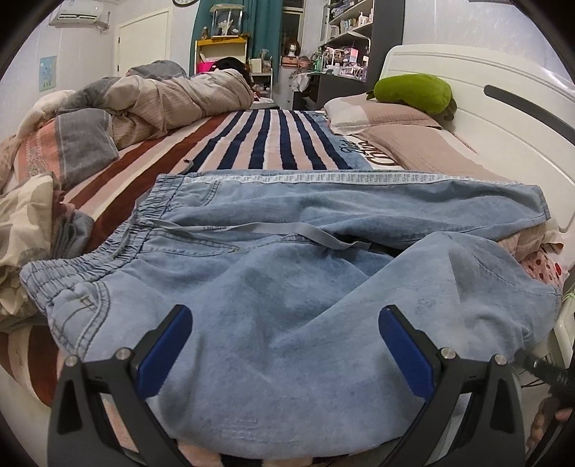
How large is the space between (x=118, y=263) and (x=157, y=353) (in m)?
0.163

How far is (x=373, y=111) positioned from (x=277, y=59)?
227.0 centimetres

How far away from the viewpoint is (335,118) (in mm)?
771

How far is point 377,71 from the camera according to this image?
1.112m

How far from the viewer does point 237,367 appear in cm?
10.3

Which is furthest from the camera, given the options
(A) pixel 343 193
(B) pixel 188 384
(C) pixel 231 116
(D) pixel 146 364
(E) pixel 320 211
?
(C) pixel 231 116

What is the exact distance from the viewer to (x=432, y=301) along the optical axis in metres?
0.127

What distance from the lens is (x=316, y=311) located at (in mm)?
166

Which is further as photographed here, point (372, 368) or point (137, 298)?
point (137, 298)

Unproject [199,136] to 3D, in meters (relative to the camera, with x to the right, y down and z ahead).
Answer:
(-0.288, -0.357, 0.644)

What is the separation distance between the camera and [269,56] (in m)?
1.997

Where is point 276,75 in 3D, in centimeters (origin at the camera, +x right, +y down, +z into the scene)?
(-11.1, -211.3, 221.1)

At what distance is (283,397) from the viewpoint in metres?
0.103

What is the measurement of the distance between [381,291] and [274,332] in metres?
0.088

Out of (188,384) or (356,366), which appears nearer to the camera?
(188,384)

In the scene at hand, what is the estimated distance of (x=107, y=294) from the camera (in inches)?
5.07

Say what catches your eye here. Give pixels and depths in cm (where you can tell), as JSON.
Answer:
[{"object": "crumpled quilt", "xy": [161, 101], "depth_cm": 55.8}, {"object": "white headboard", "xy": [503, 108]}, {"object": "green plush", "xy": [413, 93], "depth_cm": 63.0}]

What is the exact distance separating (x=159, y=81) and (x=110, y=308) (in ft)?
3.029
